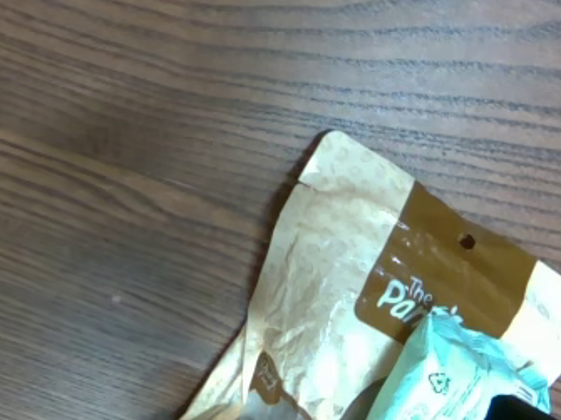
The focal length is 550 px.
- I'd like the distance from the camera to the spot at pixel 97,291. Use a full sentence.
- The depth of the spot at pixel 97,291 is 0.251 meters.
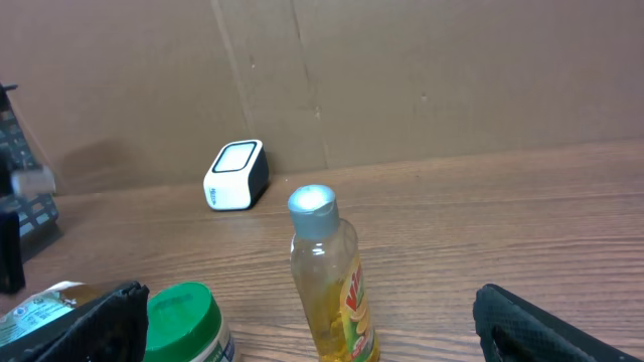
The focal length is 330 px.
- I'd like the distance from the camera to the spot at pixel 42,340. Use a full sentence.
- The depth of the spot at pixel 42,340 is 0.061 meters.
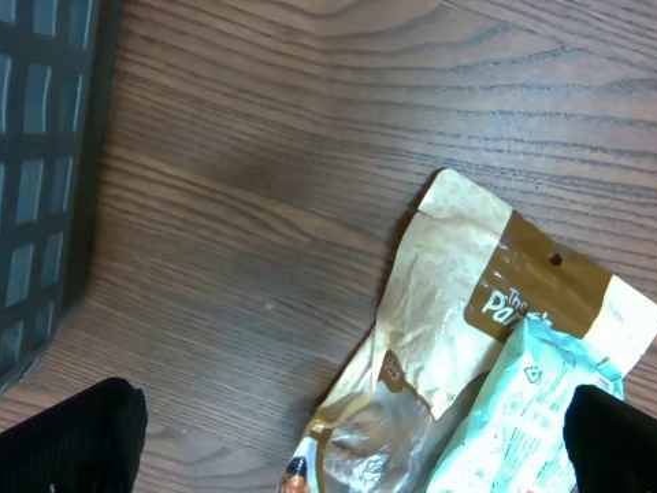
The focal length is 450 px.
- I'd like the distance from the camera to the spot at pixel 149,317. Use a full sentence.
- The depth of the spot at pixel 149,317 is 0.272 meters.
